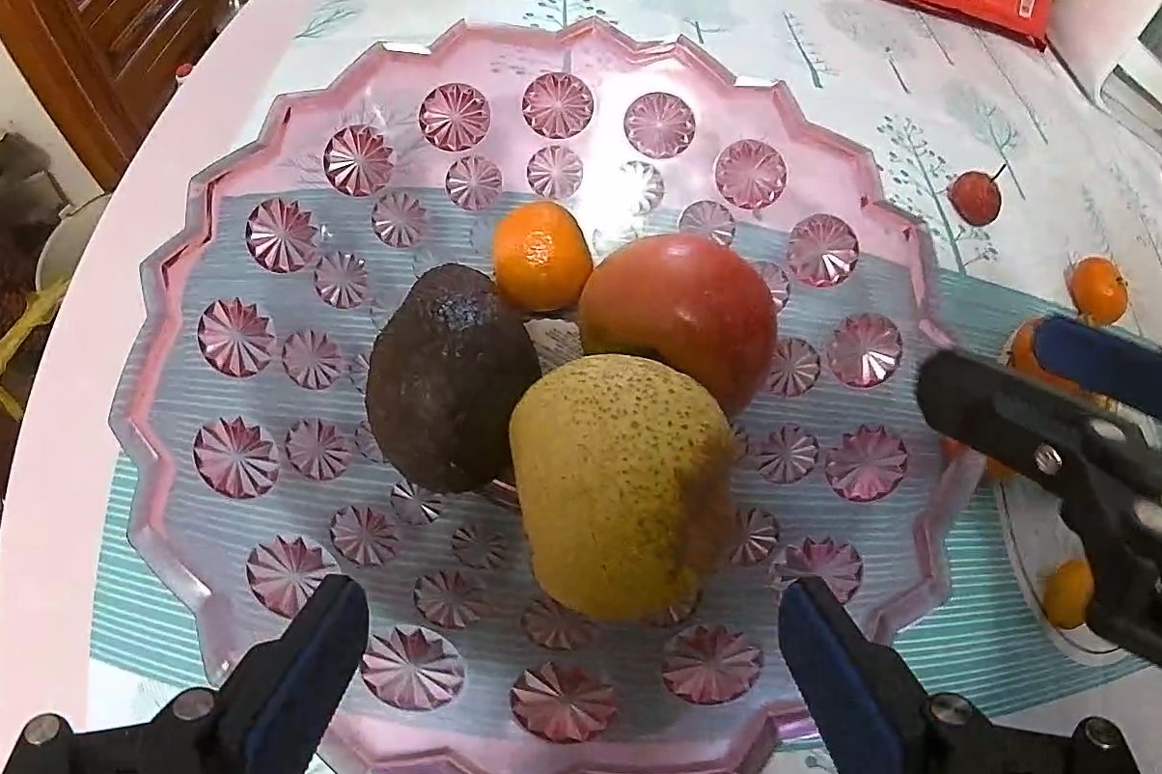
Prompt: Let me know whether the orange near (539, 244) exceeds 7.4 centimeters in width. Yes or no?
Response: no

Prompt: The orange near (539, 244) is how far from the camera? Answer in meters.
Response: 0.201

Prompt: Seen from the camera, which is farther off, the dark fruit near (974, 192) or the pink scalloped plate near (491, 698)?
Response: dark fruit

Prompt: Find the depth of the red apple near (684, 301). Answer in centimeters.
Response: 16.9

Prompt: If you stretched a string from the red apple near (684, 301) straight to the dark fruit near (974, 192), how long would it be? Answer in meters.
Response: 0.246

